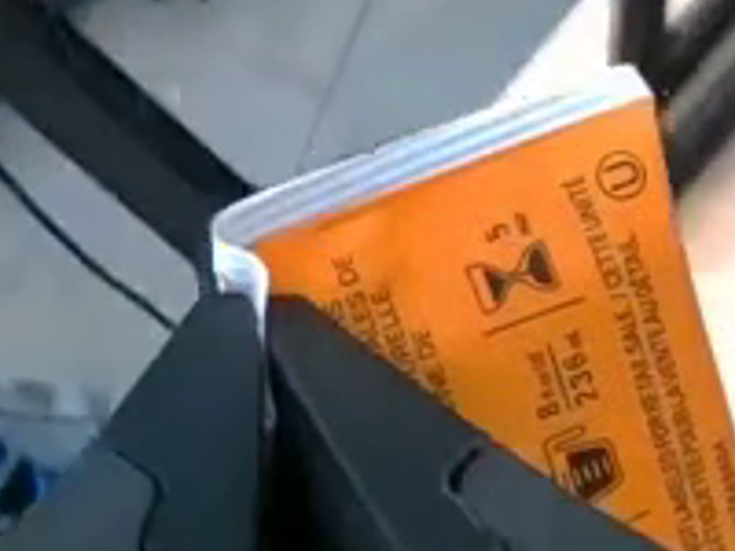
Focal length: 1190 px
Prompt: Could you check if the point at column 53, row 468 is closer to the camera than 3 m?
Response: yep

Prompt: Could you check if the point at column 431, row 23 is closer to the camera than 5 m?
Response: yep

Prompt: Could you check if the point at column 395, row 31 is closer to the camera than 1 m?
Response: nope

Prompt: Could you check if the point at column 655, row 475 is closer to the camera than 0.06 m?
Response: nope

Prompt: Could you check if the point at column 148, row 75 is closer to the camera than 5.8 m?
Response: yep

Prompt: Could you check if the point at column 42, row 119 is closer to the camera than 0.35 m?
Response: nope

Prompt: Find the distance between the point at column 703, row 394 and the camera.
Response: about 0.13 m

